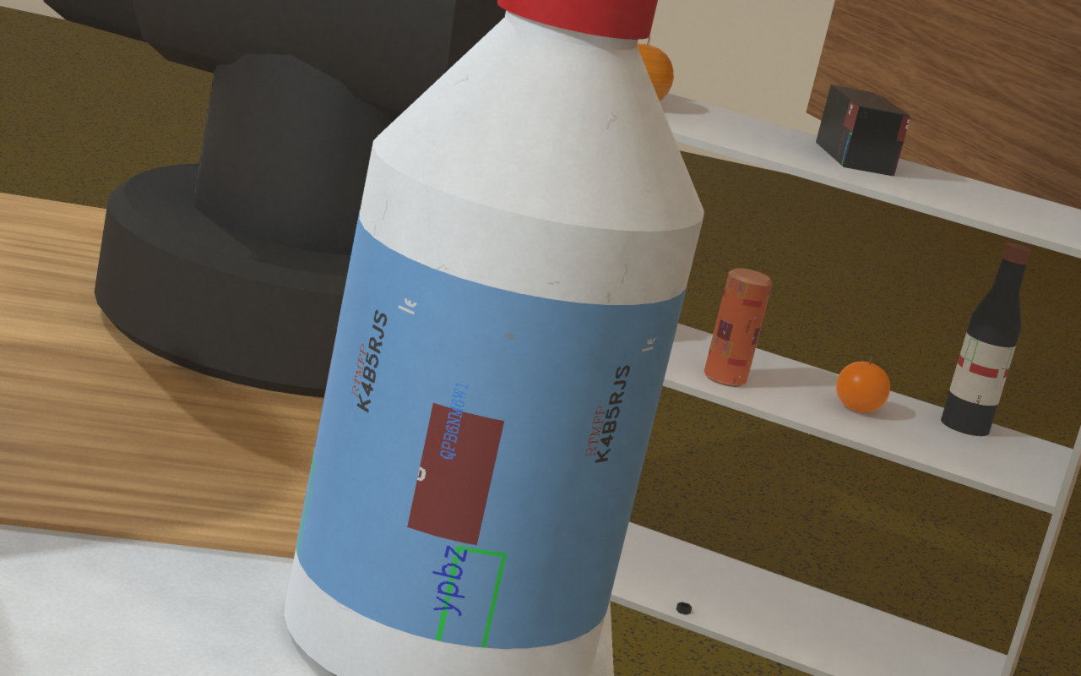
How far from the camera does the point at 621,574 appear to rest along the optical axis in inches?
96.30

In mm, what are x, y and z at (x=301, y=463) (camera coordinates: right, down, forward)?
(-60, 31, 485)

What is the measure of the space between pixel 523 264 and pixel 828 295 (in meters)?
3.678

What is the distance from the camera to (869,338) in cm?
374.5

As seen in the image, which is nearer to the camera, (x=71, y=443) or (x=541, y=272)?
(x=541, y=272)

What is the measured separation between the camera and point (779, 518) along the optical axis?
2.762 metres

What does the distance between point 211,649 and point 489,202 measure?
11.0 cm

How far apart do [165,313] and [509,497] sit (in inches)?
7.33

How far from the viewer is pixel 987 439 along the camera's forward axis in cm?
233.9

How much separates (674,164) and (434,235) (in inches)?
1.94

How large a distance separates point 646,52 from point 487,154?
197.2 centimetres

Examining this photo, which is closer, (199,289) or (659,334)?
(659,334)

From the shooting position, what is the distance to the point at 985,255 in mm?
4642

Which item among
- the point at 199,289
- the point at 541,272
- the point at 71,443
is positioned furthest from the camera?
the point at 199,289

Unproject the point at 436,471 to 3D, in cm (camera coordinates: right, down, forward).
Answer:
(-2.0, 2.5, 36.9)

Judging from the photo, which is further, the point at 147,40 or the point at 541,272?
the point at 147,40

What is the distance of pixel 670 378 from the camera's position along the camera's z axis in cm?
230.5

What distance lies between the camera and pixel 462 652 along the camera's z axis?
0.380 m

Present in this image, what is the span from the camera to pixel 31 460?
1.488 ft

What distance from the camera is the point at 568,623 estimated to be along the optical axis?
0.388m

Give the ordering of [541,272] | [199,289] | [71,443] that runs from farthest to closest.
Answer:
[199,289] → [71,443] → [541,272]

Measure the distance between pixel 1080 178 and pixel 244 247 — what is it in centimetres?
458.7

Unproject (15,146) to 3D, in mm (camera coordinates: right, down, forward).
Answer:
(-1008, -367, 3746)
